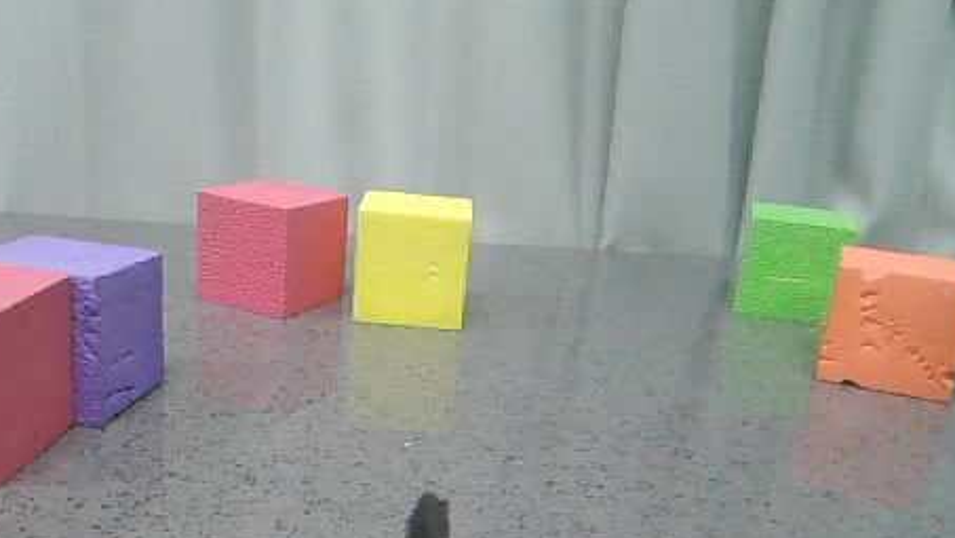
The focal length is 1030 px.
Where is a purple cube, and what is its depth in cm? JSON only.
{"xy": [117, 279], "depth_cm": 40.1}
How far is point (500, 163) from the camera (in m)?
0.77
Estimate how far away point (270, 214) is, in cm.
54.2
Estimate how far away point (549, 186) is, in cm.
77.6
